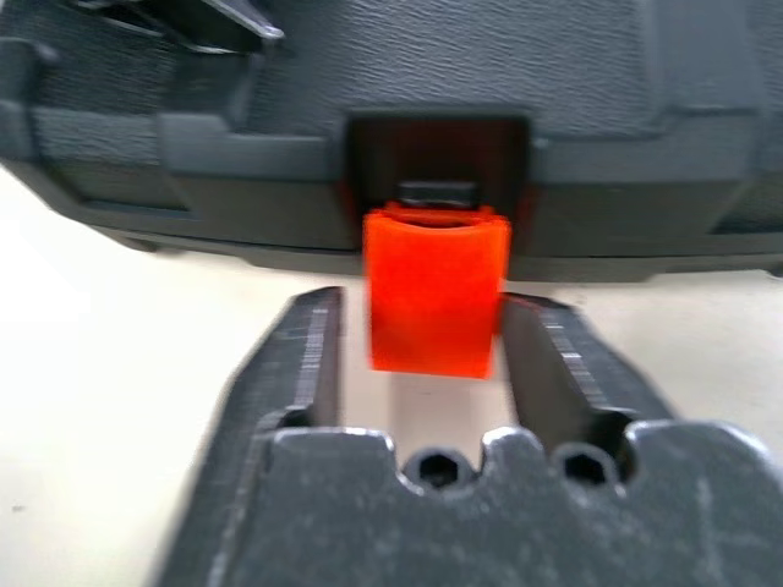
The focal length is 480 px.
| the small orange latch seen at (434, 287) est. width | 2.9 cm. |
| the small orange latch seen at (434, 287) depth | 10.7 cm. |
